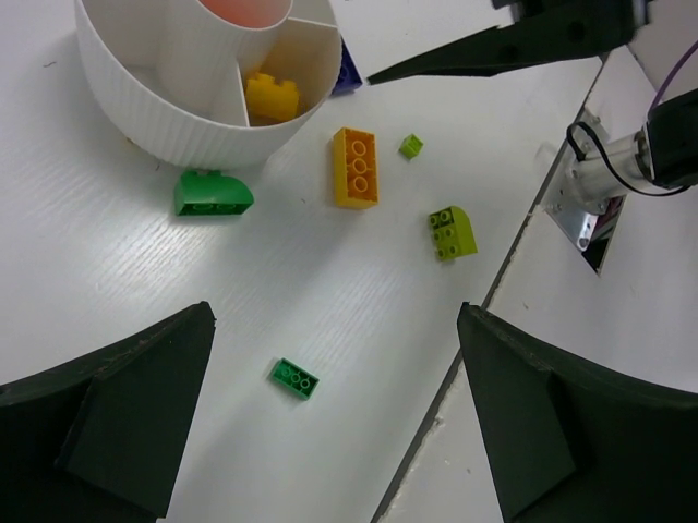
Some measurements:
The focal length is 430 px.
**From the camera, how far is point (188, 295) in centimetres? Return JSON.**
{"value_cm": 29.3}

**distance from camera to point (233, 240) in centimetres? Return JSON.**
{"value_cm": 31.6}

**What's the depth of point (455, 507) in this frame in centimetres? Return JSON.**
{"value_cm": 36.3}

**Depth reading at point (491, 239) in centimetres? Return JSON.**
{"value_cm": 45.3}

